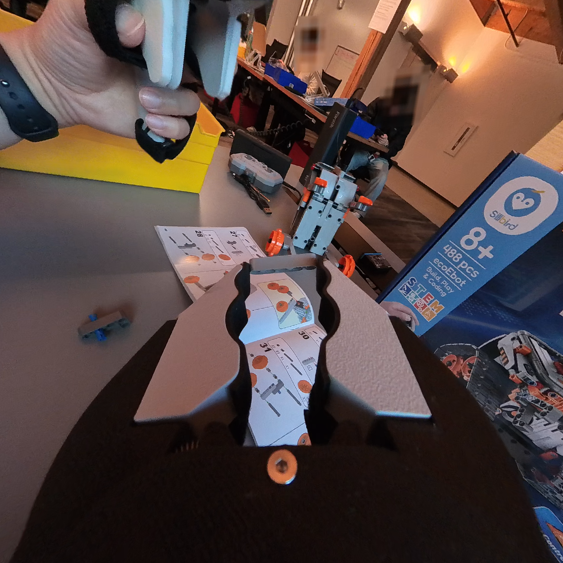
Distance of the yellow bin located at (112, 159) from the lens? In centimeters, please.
About 31.8 centimeters.
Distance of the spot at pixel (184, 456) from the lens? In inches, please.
About 2.0 inches.
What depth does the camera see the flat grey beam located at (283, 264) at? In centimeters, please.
About 14.8 centimeters.
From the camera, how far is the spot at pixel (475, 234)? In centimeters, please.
About 23.5 centimeters.
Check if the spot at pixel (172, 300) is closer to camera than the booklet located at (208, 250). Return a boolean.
True
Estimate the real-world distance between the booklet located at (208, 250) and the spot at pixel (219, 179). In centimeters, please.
About 21.9 centimeters.
